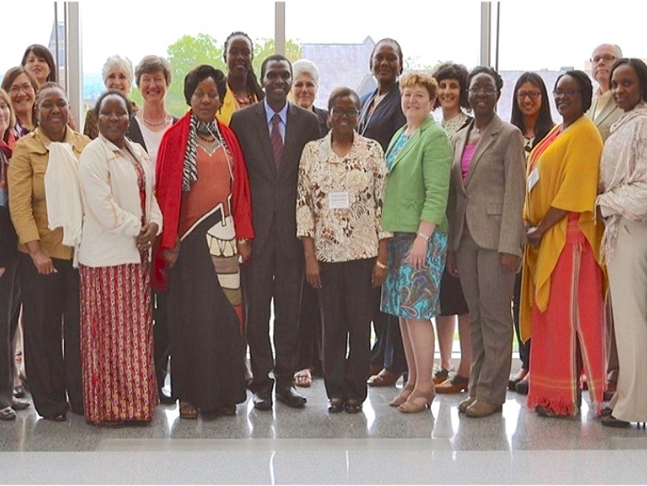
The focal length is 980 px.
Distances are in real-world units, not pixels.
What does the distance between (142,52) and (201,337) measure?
2449 millimetres

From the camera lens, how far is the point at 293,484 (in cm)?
395

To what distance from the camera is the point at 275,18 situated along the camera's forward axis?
6426 mm

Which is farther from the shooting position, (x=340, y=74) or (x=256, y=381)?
(x=340, y=74)

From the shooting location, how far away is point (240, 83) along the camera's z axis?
5639 millimetres

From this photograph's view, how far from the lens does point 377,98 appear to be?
18.9ft

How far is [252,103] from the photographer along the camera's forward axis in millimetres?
5608

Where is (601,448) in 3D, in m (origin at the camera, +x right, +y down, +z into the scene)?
(1.26, 0.93, 4.53)

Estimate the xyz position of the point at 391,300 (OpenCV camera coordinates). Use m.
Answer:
(0.34, 0.29, 5.00)

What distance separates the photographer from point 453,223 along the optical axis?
16.5ft

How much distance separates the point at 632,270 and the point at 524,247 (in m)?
0.53

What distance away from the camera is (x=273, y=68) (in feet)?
16.3

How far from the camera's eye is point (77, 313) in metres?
4.75

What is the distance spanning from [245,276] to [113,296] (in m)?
0.74

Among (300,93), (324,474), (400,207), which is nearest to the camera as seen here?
(324,474)

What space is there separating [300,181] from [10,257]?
1464mm

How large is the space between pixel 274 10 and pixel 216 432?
9.81 feet

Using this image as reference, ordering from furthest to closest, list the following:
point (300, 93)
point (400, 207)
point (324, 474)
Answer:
1. point (300, 93)
2. point (400, 207)
3. point (324, 474)

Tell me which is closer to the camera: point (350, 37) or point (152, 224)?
point (152, 224)

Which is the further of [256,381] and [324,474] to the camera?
[256,381]

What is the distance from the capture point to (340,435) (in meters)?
4.69

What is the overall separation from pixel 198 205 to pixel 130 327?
0.67 metres

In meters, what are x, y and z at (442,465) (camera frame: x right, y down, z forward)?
(0.51, 0.95, 4.24)
